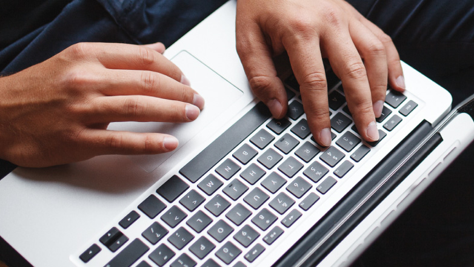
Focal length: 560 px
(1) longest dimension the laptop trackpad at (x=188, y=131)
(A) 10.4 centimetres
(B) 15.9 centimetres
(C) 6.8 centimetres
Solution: A
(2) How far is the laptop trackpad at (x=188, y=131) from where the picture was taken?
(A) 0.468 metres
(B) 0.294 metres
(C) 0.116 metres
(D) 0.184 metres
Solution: A
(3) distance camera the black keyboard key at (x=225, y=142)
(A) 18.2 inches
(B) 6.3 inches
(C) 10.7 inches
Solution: A
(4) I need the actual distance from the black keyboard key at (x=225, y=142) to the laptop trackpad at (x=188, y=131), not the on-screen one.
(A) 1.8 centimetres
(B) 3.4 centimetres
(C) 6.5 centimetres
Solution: B
